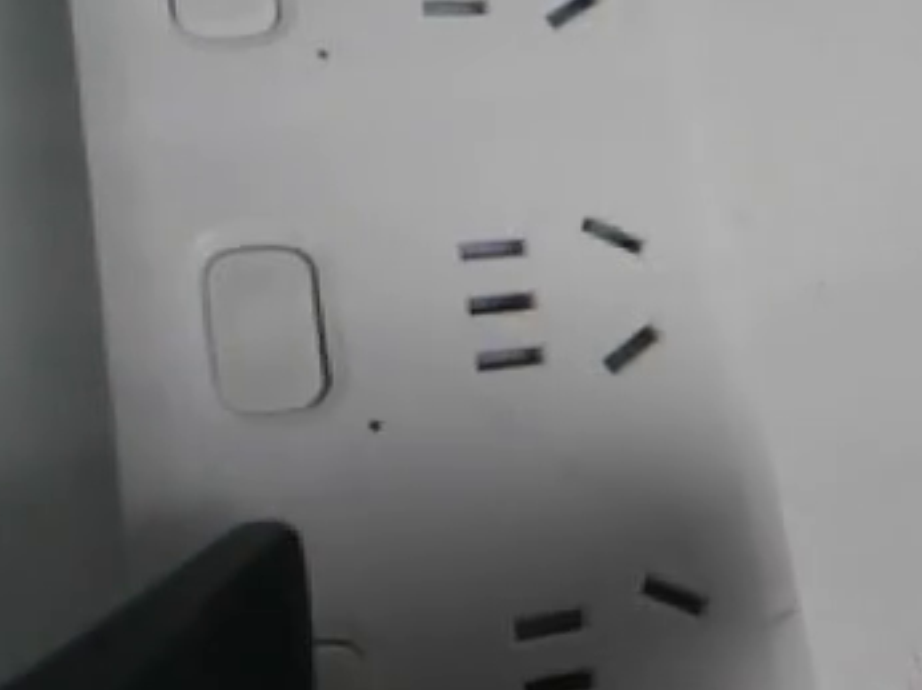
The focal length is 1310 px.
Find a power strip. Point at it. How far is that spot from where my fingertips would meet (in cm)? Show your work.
Where the fingertips would meet: at (638, 687), depth ≈ 12.0 cm
Power strip: at (401, 230), depth ≈ 14.4 cm
Ahead = object depth − fingertip depth = 14.4 − 12.0 = 2.4 cm
Right of the fingertips ≈ -2.6 cm
Down from the fingertips ≈ -4.3 cm
Total distance = √(ahead² + right² + down²) = √(2.4² + (-2.6)² + (-4.3)²) = 5.6 cm
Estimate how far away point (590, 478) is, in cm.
14.4
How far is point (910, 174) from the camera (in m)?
0.201
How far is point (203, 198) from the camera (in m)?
0.138
